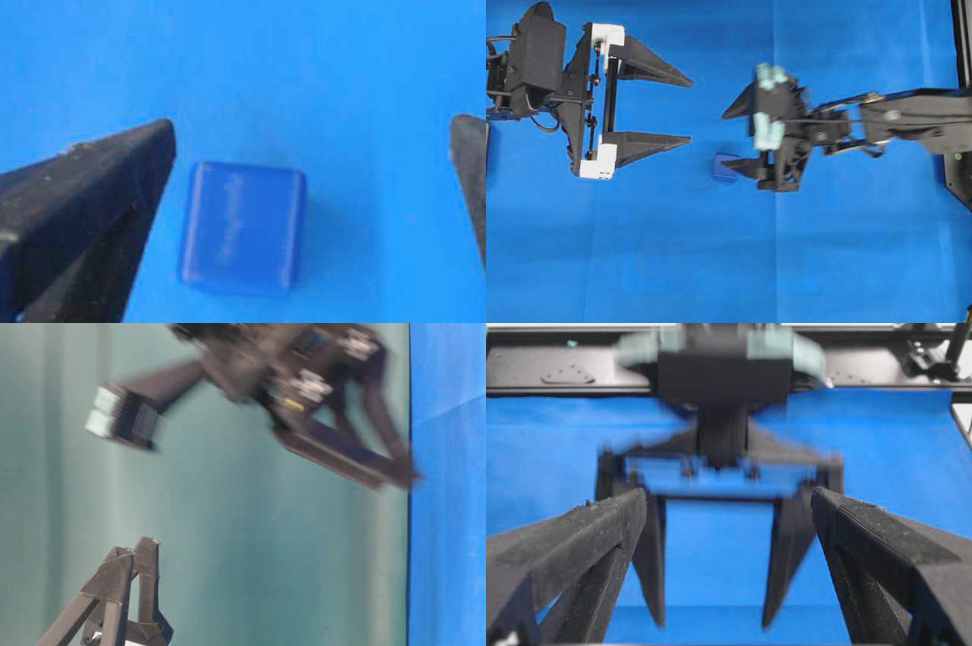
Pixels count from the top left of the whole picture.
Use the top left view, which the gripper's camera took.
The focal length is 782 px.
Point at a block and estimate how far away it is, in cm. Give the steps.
Location: (243, 227)
Edges: (235, 294), (248, 165)
Apparent span = √((248 − 235)² + (294 − 165)²) = 130 px
True span ≈ 4.3 cm
Depth = focal length × true span ÷ apparent span = 782 × 4.3 ÷ 130 = 25.9 cm
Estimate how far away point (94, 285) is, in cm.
12.4
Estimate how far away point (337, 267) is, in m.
0.294
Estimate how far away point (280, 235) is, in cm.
25.9
